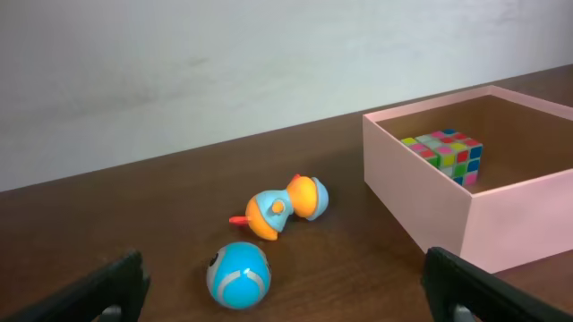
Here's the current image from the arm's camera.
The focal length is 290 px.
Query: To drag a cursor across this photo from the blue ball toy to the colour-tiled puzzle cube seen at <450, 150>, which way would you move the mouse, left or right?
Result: right
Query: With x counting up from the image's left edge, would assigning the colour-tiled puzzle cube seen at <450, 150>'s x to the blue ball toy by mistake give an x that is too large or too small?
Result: too large
